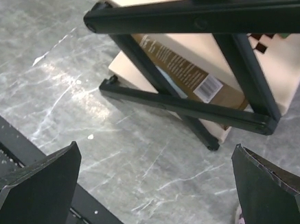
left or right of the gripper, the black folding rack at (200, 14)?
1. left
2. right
2
